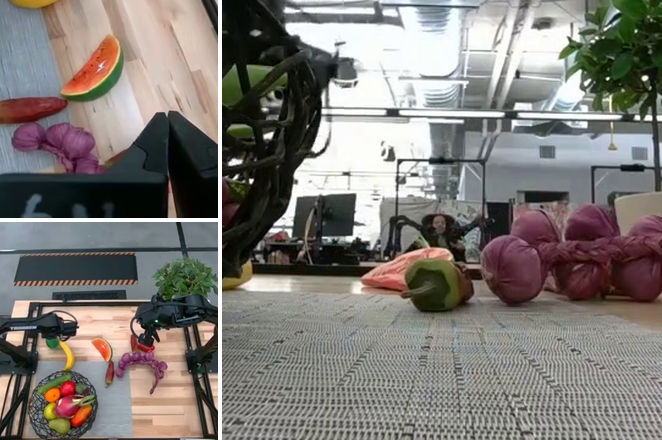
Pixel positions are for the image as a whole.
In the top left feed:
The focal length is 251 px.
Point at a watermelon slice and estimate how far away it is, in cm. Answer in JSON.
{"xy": [96, 72], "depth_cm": 45.8}
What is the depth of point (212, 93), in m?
0.522
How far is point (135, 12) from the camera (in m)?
0.542
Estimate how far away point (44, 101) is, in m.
0.427
